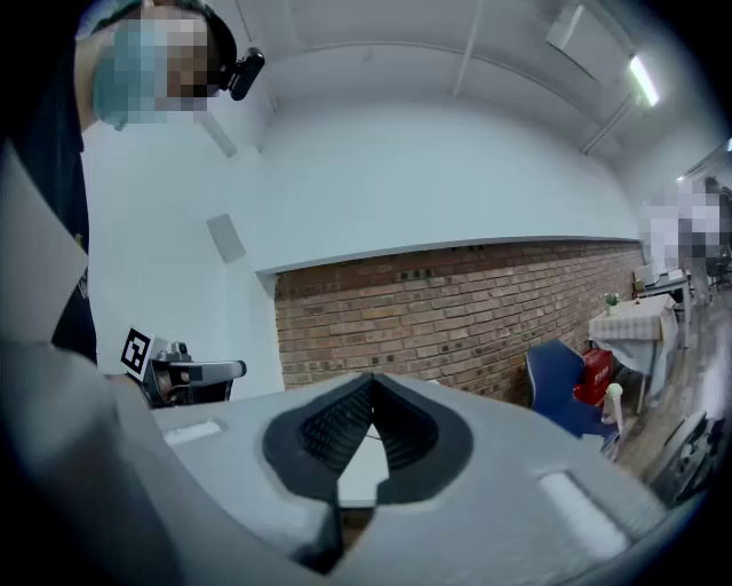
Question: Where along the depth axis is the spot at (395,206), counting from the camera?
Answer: 83.8 cm

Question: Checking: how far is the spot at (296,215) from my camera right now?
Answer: 84.0 cm

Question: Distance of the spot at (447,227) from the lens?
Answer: 81.3 cm

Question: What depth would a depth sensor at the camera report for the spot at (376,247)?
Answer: 80.1 cm

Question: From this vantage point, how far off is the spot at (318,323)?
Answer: 89.4 cm

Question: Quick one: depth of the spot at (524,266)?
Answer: 92.1 cm

